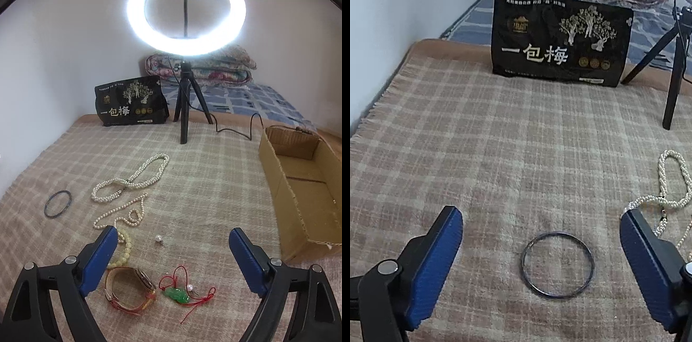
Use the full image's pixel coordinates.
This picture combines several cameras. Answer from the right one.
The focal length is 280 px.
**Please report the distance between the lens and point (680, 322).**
~5.9 centimeters

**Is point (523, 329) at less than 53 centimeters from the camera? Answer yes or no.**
yes

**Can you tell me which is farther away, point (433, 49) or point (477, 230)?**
point (433, 49)

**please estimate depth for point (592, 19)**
~39.7 centimeters

